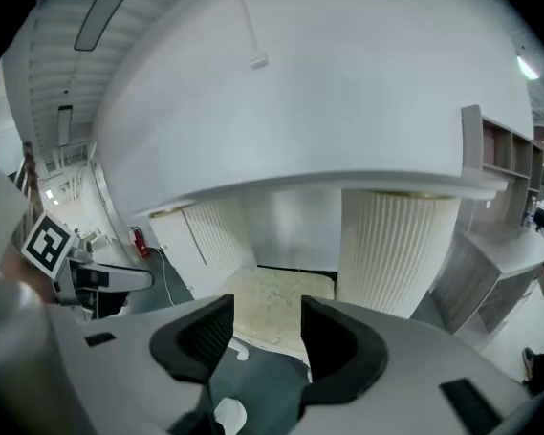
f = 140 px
**More than 500 millimetres between the camera and the point seen at [280, 303]? Return JSON.**
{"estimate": false}

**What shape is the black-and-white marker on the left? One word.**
Square

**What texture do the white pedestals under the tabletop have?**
They have vertical ridges running along their surface.

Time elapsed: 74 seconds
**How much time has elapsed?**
74 seconds

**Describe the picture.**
A wide-angle view from a gripper with black fingers shows a white table with ribbed pedestals, a cream cushioned surface beneath it, and grey shelving to the right.

